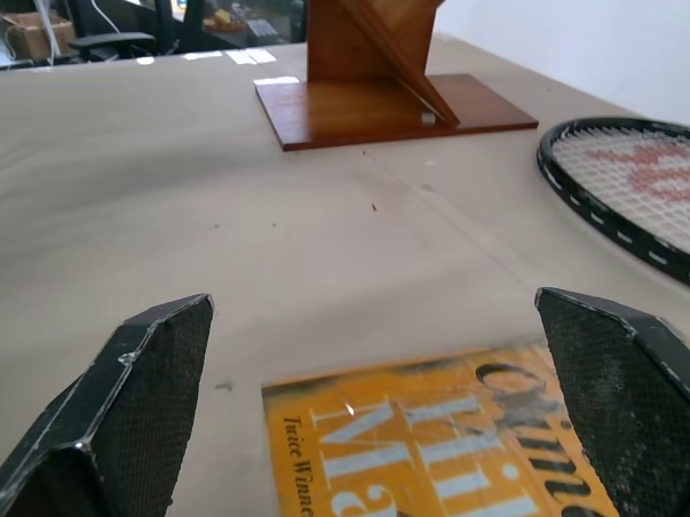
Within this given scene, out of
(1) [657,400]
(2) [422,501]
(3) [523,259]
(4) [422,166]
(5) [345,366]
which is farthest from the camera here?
(4) [422,166]

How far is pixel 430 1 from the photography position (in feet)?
1.321

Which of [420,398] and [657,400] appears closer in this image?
[657,400]

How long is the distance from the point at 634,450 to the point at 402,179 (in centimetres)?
34.5

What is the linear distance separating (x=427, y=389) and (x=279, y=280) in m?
0.121

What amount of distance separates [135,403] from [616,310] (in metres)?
0.080

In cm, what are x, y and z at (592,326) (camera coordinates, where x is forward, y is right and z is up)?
(8.2, 4.5, -1.2)

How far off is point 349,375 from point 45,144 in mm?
389

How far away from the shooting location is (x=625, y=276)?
1.022 feet

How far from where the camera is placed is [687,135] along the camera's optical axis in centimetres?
47.8

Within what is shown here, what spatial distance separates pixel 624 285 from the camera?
0.304 meters

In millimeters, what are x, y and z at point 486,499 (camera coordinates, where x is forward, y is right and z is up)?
(175, 55, -94)

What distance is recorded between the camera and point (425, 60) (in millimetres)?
482

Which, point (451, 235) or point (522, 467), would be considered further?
point (451, 235)

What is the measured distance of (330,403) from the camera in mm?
206

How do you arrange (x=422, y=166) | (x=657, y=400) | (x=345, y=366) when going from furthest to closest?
(x=422, y=166) > (x=345, y=366) > (x=657, y=400)

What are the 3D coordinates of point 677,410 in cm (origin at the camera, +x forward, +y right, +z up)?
(6.3, 4.6, -2.1)

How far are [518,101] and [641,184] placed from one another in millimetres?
219

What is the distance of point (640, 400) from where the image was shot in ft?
0.229

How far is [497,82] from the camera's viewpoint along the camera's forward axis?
61.8 cm

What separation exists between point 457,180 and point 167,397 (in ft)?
1.195

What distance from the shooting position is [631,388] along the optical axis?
0.235 ft

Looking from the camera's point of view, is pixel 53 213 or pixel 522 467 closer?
pixel 522 467
